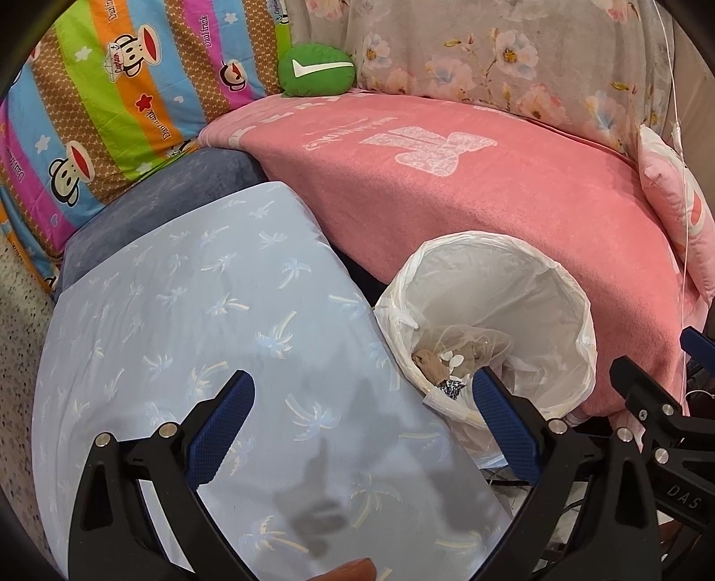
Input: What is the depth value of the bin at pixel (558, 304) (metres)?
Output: The bin at pixel (558, 304) sits 0.293 m from the camera.
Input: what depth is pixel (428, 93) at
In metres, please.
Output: Pixel (428, 93) lies at roughly 0.850 m from the camera.
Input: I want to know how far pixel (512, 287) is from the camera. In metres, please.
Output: Pixel (512, 287) is at a depth of 0.353 m.
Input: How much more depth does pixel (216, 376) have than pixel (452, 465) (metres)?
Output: Pixel (216, 376) sits deeper in the scene than pixel (452, 465), by 0.060 m.
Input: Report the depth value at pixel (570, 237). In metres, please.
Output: From the lens, pixel (570, 237) is about 0.292 m away.
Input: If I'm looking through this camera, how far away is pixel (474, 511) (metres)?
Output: The depth of pixel (474, 511) is 0.150 m.
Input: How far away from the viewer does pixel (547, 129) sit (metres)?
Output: From where the picture was taken, pixel (547, 129) is about 0.600 m away.
